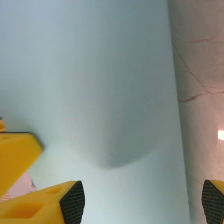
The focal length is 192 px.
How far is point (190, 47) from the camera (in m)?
0.101
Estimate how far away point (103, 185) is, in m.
0.134
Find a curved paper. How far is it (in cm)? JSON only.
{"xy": [98, 97], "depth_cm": 11.6}
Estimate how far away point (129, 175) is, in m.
0.132
